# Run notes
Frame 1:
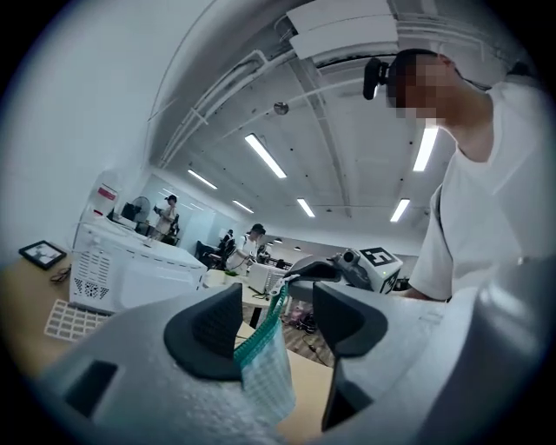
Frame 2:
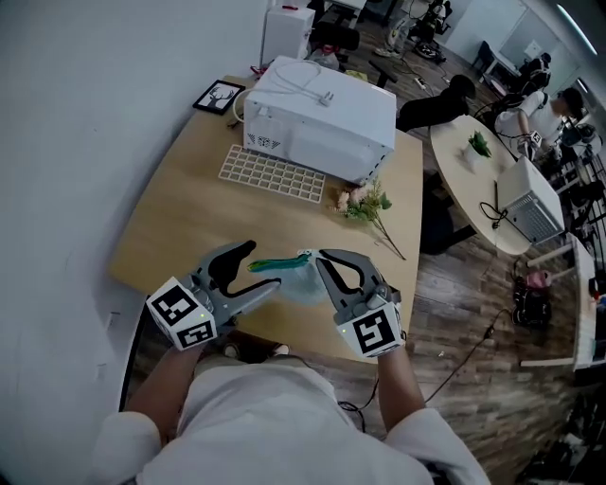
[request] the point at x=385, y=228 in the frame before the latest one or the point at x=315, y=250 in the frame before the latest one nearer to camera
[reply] The point at x=385, y=228 in the frame before the latest one.
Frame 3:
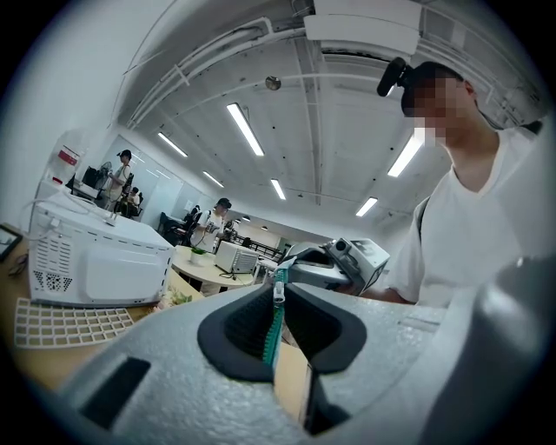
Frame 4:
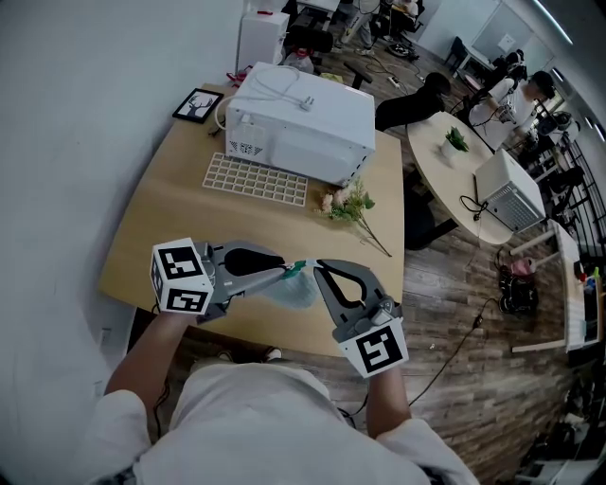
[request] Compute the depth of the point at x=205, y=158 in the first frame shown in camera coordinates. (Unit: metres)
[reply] About 4.35 metres.
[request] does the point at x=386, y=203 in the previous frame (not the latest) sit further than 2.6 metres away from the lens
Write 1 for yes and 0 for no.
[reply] 1
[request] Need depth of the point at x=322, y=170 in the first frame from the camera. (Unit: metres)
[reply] About 3.43 metres.
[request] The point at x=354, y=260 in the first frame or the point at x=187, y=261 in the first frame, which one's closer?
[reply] The point at x=354, y=260 in the first frame.
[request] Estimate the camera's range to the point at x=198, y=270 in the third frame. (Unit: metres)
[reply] About 0.94 metres.
